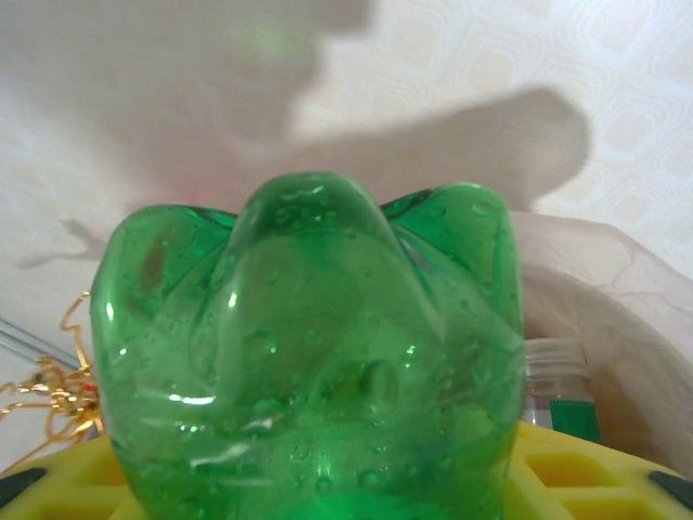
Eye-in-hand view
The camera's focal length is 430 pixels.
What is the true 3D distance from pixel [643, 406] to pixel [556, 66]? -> 179 millimeters
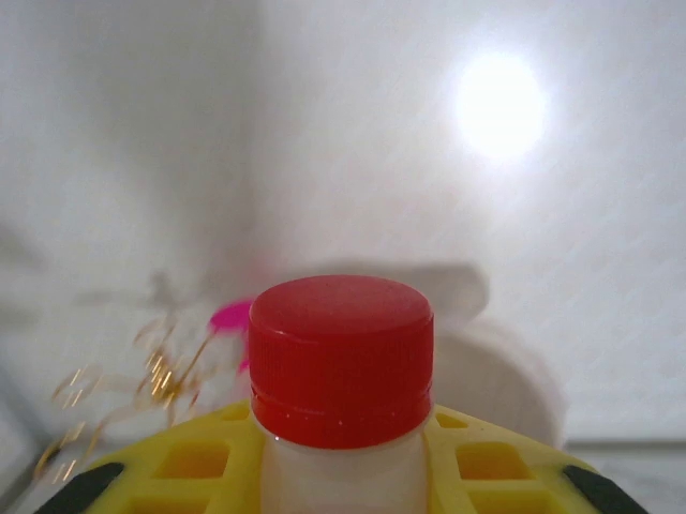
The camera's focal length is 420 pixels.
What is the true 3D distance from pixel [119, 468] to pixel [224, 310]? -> 500 millimeters
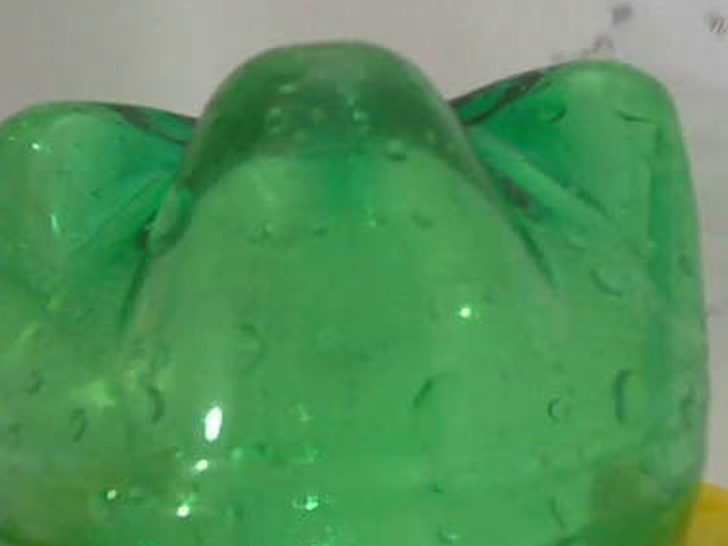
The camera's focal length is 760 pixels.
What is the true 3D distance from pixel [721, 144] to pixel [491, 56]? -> 40 millimeters
